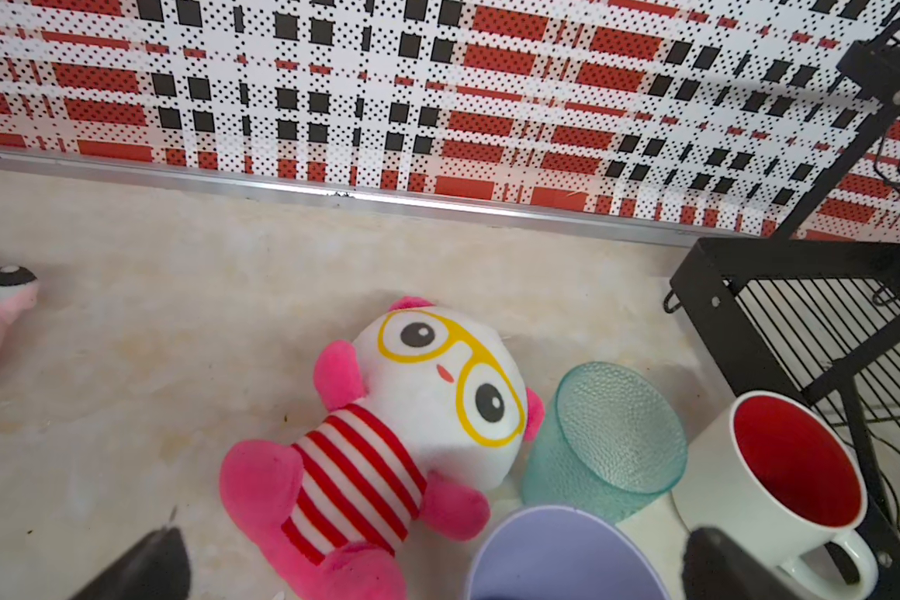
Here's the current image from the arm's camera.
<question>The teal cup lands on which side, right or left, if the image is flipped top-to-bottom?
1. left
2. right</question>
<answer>2</answer>
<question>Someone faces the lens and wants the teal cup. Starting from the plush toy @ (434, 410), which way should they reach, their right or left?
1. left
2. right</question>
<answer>1</answer>
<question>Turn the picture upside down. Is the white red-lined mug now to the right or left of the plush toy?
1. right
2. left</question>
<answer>2</answer>
